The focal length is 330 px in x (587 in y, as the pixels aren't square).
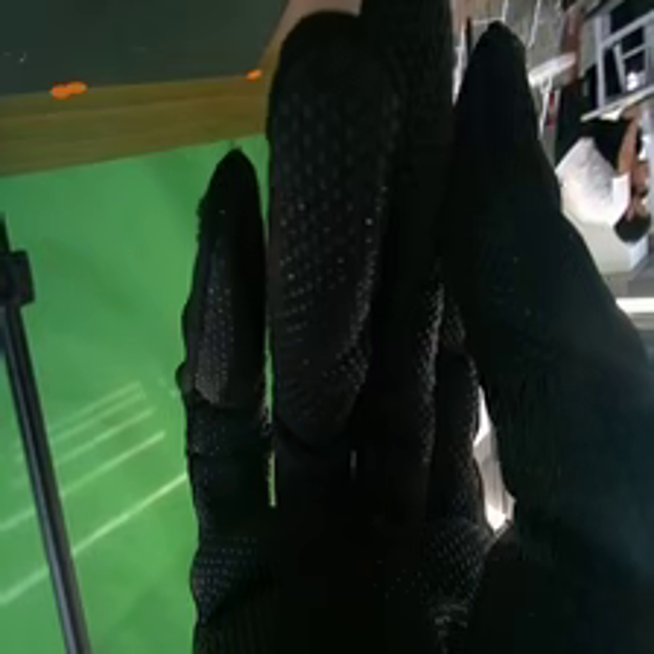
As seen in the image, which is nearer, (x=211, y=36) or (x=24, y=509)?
(x=211, y=36)

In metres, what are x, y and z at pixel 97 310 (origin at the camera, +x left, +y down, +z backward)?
(0.728, -0.025, -1.025)

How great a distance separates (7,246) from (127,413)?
32.91 inches

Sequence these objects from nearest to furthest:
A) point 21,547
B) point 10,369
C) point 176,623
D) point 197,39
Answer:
point 197,39 < point 10,369 < point 21,547 < point 176,623

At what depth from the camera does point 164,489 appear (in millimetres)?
1132

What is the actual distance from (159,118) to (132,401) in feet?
3.060

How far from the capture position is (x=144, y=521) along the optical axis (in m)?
1.094

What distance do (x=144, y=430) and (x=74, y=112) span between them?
3.200ft

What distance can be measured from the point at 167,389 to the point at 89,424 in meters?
0.229

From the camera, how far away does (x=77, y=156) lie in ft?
1.071

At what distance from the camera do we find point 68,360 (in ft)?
3.223

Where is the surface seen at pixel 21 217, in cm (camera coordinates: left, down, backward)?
(86.7, -17.0, -92.0)

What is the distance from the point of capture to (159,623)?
1.116 meters

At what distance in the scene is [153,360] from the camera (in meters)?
1.117

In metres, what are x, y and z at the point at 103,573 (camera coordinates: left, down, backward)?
(0.711, 0.439, -1.025)

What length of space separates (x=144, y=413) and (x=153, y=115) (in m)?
0.946

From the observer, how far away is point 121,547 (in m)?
1.054

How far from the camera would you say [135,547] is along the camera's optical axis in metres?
1.077

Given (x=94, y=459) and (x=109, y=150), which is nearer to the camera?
(x=109, y=150)

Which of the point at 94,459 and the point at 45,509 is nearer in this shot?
the point at 45,509

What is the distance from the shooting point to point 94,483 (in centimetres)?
101.8

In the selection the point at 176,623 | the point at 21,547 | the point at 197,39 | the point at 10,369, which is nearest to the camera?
the point at 197,39

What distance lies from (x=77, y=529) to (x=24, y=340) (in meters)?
0.856
